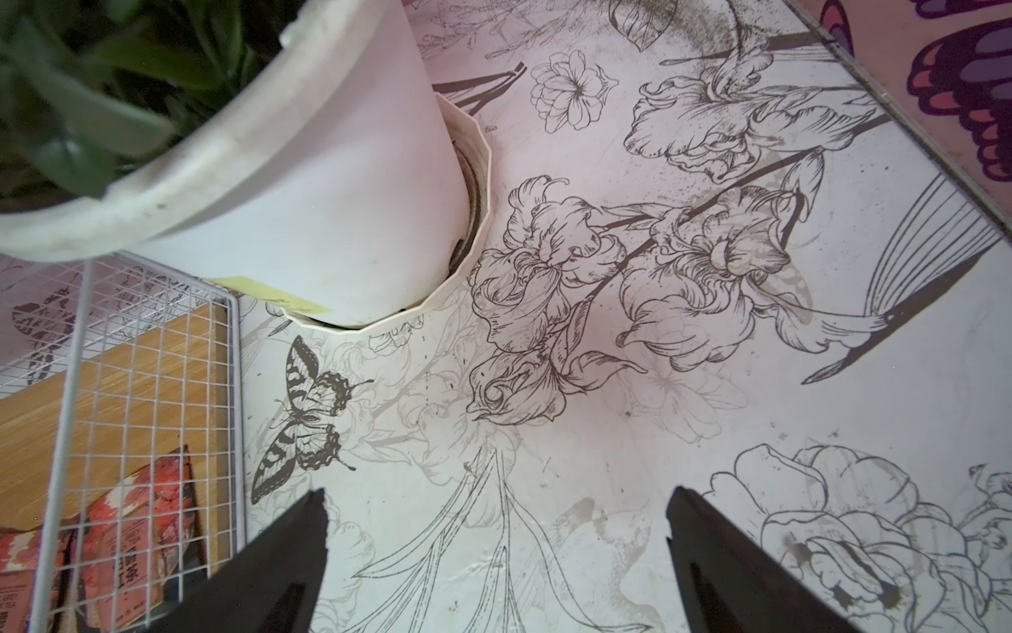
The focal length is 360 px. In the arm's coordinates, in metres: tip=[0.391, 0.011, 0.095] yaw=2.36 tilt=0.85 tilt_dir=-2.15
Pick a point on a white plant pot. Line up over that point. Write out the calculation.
White plant pot: pixel (328, 219)
Spot straight below the gripper: (537, 488)
Error right in the image ≈ -0.060 m
Error up in the image ≈ 0.086 m
Image right, in the arm's axes = (cos(yaw), sin(yaw)) = (cos(2.36), sin(2.36)) = (-0.710, 0.704)
Image up, in the arm's axes = (-sin(yaw), cos(yaw)) = (-0.704, -0.710)
Move = error right * image right + error up * image up = -0.060 * (-0.710, 0.704) + 0.086 * (-0.704, -0.710) = (-0.018, -0.103) m
Target = tip + move = (0.391, 0.011) + (-0.018, -0.103) = (0.373, -0.092) m
Distance to move = sqrt((-0.018)^2 + (-0.103)^2) = 0.105 m
Lined up to begin with (within 0.02 m)? 0.105 >= 0.02, so no
